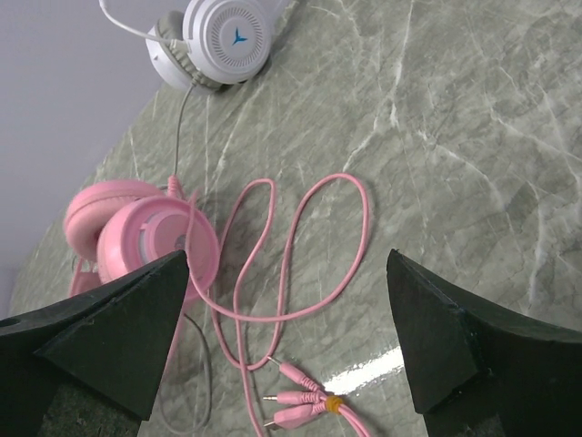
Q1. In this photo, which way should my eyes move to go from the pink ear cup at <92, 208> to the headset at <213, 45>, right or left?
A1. right

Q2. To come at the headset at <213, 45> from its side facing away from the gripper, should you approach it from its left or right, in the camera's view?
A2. left

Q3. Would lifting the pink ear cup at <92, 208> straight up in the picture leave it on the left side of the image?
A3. yes

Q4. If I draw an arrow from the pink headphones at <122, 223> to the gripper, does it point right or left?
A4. right

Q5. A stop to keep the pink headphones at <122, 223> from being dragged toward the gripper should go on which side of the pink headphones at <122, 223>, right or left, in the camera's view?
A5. right

